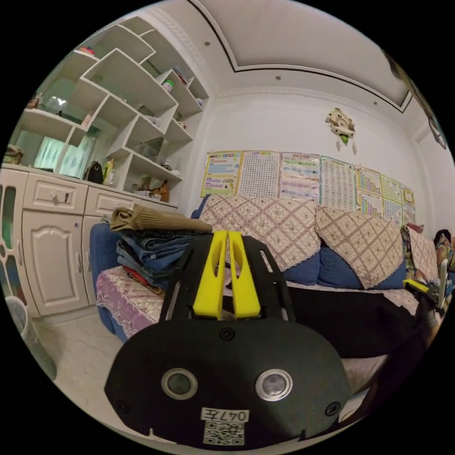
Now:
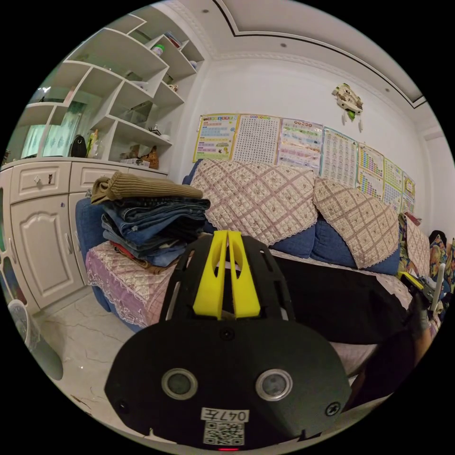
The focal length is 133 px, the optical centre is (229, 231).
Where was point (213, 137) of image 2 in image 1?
[219, 173]
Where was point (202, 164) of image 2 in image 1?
[210, 200]
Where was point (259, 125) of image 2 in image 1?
[261, 161]
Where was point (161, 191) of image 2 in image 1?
[177, 225]
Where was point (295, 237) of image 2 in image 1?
[301, 266]
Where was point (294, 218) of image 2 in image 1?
[297, 247]
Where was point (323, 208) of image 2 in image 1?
[325, 235]
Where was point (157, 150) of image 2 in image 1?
[168, 184]
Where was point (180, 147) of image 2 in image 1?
[189, 182]
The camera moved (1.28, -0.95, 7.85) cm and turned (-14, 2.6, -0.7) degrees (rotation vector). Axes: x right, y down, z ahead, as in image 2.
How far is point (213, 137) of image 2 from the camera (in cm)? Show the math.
Match in image 1: (219, 173)
Lens distortion: too large to triangulate
Depth ≈ 204.3 cm
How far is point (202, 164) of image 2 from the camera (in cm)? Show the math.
Match in image 1: (210, 200)
Lens distortion: too large to triangulate
Depth ≈ 162.1 cm
